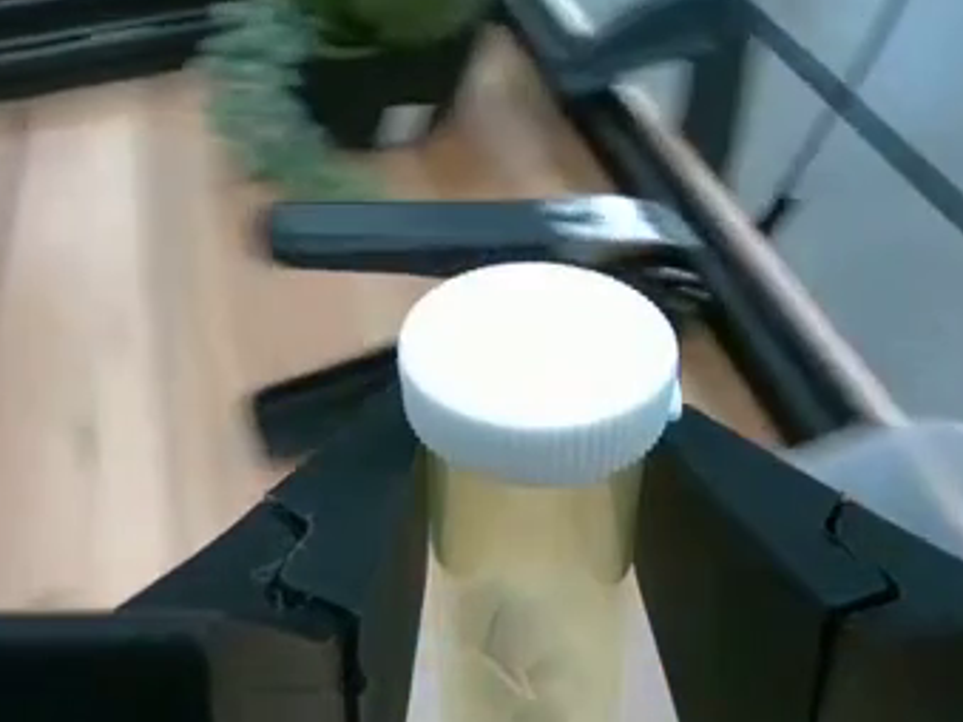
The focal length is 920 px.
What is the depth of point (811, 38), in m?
2.01
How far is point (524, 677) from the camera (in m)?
0.09
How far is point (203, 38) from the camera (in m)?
0.43
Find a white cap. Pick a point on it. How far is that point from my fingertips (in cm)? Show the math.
Where the fingertips would meet: pixel (538, 419), depth: about 10.9 cm
White cap: pixel (532, 342), depth: about 8.4 cm
Forward = object depth - fingertip depth = 8.4 - 10.9 = -2.5 cm
Right of the fingertips: about -0.3 cm
Down from the fingertips: about -1.1 cm
Total distance = sqrt(forward^2 + right^2 + down^2) = sqrt((-2.5)^2 + (-0.3)^2 + (-1.1)^2) = 2.7 cm
